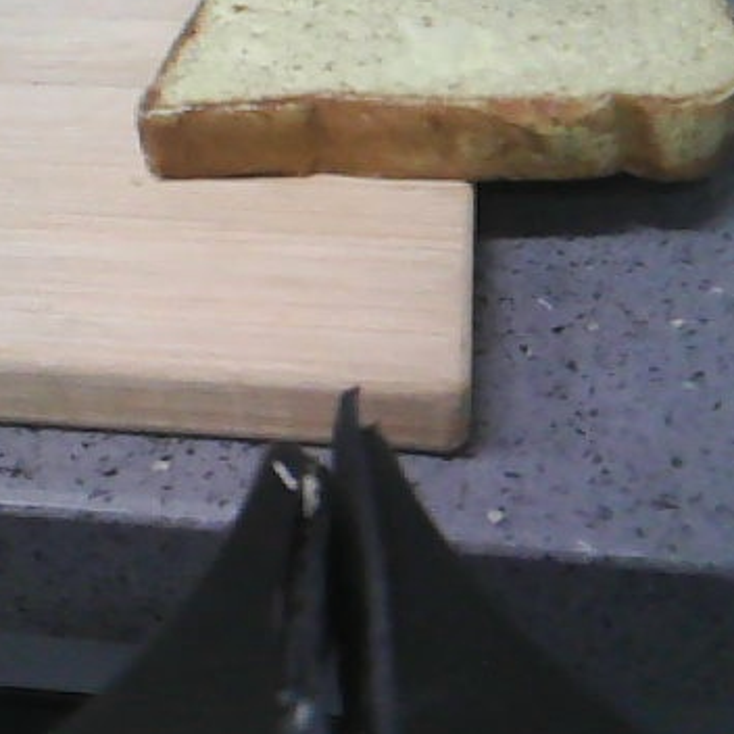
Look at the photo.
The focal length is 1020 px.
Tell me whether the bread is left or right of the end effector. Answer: Right
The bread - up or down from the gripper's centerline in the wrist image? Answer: Up
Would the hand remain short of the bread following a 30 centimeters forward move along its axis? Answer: No
